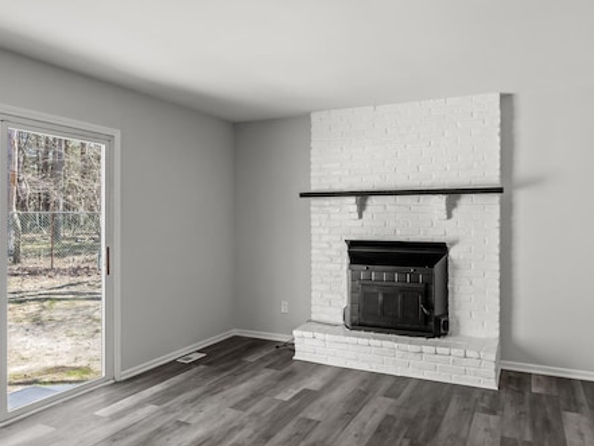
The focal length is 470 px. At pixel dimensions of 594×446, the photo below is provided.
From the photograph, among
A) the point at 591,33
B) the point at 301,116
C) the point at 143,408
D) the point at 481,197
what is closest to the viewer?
the point at 591,33

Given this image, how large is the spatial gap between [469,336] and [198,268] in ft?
8.66

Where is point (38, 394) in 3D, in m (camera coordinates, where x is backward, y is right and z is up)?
(-3.22, -1.80, -1.19)

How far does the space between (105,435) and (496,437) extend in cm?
238

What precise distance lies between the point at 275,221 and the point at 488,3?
3208mm

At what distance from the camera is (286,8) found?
7.87 feet

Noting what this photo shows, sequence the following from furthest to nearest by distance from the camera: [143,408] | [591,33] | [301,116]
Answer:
1. [301,116]
2. [143,408]
3. [591,33]

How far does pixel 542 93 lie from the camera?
3.97m

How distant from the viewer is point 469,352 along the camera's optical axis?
12.2ft

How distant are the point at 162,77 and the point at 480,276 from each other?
3146 mm

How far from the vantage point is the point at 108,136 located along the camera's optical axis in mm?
3731

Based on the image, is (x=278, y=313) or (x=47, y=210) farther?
(x=278, y=313)

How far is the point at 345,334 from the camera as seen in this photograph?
427 centimetres

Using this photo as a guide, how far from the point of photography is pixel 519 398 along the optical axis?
3.46 m

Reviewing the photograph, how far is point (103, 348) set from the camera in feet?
12.2

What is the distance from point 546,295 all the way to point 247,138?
3.35m

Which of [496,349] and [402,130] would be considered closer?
[496,349]

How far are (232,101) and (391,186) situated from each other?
1707mm

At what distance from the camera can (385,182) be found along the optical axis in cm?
453

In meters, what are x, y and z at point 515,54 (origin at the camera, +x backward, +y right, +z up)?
(-3.09, 1.44, 1.11)

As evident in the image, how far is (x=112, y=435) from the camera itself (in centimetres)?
283

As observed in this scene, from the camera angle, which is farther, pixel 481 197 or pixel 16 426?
pixel 481 197

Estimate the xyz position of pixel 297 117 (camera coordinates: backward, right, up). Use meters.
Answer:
(-4.98, 0.00, 1.13)
